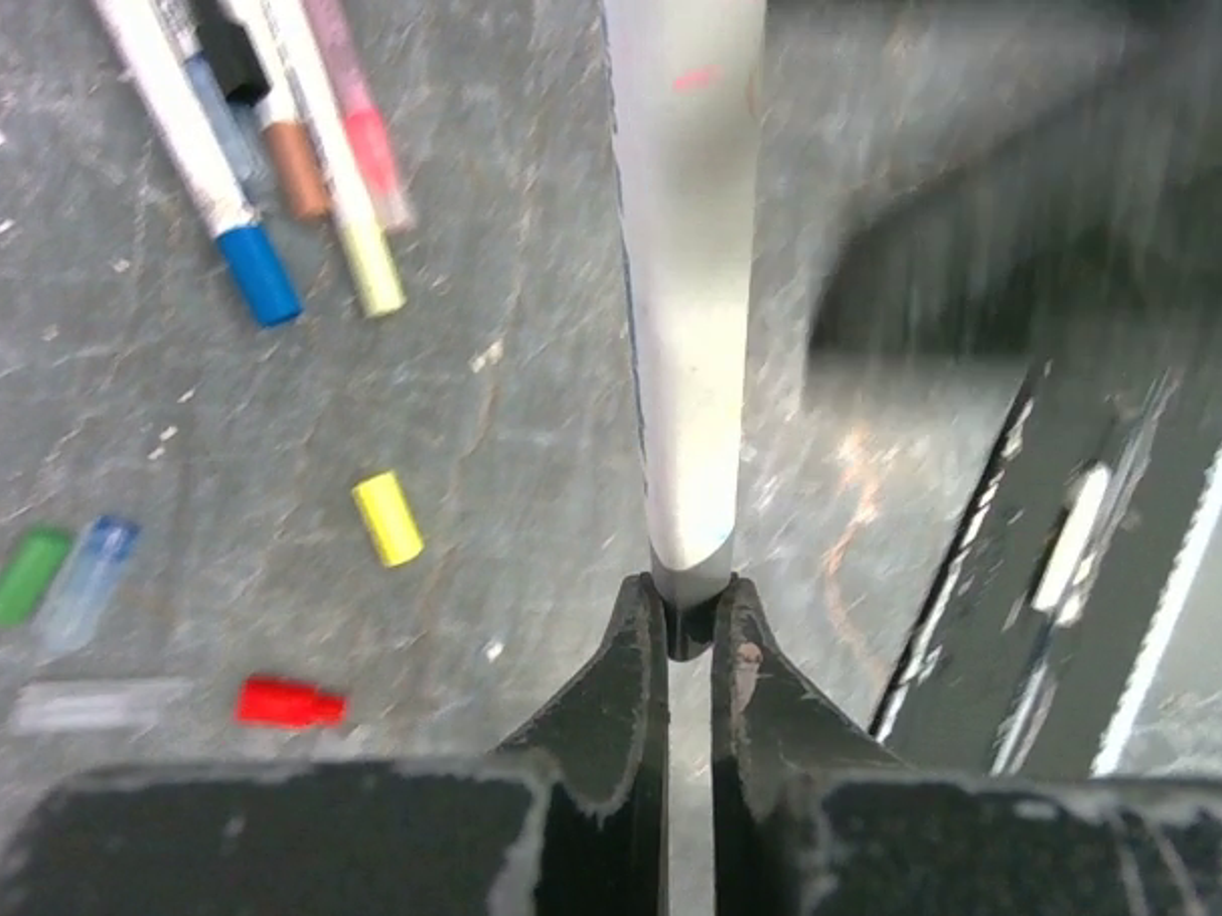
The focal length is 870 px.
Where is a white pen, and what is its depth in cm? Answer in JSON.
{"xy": [198, 141], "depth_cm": 27.3}
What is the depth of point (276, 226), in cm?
29.3
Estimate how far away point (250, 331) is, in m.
0.29
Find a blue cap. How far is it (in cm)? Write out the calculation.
Location: (244, 242)
Edges: (236, 228), (284, 324)
Span in the image = √((284 - 236)² + (324 - 228)²) = 107 px
Actual span ≈ 3.3 cm
Depth = focal length · actual span / span in the image = 870 · 3.3 / 107 = 26.8 cm
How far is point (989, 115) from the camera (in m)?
0.38
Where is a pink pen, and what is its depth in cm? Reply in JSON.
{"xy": [363, 121], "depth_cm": 29.1}
